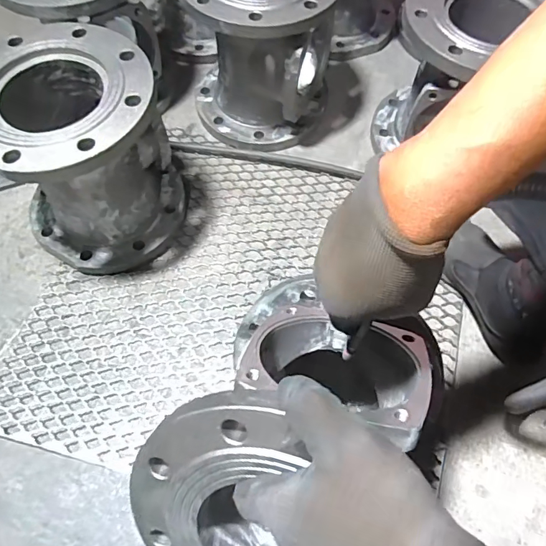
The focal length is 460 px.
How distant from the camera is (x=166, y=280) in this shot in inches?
28.33

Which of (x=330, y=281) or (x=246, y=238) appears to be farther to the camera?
(x=246, y=238)

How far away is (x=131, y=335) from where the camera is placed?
67.5 cm

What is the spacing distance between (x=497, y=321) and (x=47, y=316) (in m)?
0.641

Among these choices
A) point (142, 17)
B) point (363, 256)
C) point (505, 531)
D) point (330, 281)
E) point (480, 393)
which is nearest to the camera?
point (363, 256)

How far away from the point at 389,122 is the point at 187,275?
46.7 centimetres

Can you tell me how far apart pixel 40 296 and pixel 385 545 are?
0.634 metres

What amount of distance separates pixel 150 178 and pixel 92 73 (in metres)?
0.170

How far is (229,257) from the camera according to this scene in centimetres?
73.8

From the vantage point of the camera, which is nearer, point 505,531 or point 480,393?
point 505,531

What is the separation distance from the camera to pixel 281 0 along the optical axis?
640 millimetres

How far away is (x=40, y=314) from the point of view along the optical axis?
68.6 cm

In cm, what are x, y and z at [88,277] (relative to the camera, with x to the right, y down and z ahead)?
(-28.6, 0.7, 71.6)

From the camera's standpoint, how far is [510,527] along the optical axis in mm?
569

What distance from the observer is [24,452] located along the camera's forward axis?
23.59 inches

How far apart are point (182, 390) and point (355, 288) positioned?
0.404 m

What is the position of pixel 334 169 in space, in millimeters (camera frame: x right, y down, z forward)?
(110, -185, 816)

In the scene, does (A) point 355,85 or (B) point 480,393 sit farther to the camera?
(A) point 355,85

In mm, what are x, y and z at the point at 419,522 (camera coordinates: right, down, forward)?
(75, 127, 232)

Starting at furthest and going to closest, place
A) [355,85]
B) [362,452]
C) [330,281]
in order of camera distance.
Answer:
[355,85] → [330,281] → [362,452]

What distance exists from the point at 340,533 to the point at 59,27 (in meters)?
0.669

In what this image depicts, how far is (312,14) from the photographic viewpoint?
0.634 meters

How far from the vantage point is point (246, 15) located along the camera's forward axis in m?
0.632
